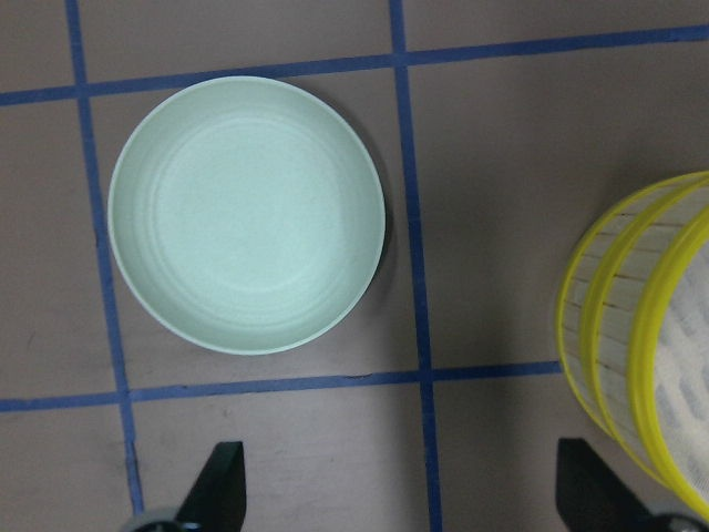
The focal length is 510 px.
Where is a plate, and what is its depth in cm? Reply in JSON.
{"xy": [247, 200], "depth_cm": 39.0}
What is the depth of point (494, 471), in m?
0.406
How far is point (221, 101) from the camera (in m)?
0.373
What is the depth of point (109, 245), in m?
0.399
